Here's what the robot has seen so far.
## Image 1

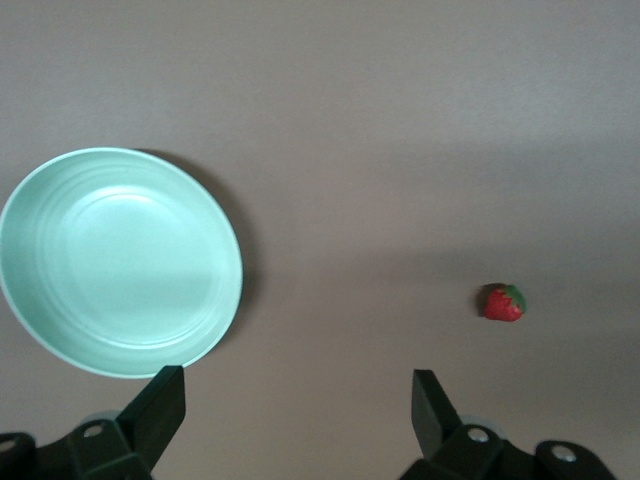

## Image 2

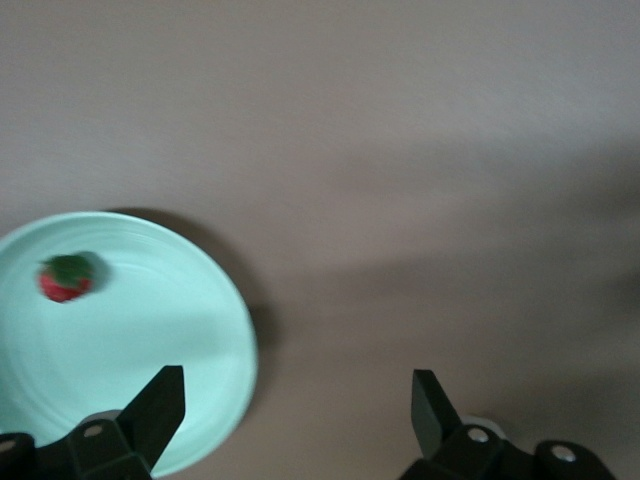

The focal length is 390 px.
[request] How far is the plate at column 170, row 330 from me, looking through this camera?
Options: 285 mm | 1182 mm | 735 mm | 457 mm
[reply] 285 mm
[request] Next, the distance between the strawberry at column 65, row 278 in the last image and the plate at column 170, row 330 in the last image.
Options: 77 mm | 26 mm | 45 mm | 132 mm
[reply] 77 mm
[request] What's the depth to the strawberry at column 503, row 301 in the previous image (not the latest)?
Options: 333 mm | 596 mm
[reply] 333 mm
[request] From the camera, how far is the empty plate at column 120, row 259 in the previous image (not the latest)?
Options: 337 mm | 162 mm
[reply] 337 mm
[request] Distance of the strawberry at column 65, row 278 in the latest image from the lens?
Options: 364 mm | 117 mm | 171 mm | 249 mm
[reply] 249 mm
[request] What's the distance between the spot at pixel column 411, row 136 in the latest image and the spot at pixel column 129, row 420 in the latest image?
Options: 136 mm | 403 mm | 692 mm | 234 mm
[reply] 234 mm
